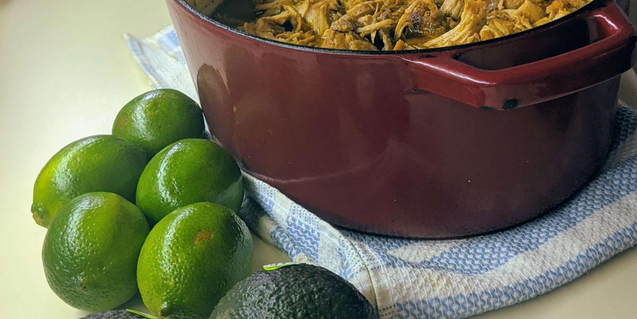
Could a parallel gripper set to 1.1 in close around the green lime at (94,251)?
No.
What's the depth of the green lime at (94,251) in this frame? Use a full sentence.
From the look of it, the green lime at (94,251) is 19.6 in from the camera.
